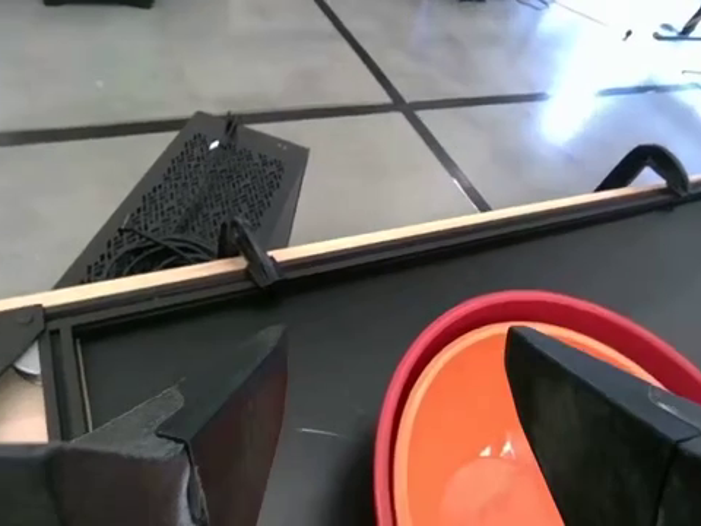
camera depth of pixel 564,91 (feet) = 9.5
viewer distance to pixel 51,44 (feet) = 6.2
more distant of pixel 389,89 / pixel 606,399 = pixel 389,89
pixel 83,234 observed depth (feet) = 4.5
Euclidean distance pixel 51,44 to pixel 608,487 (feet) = 7.9
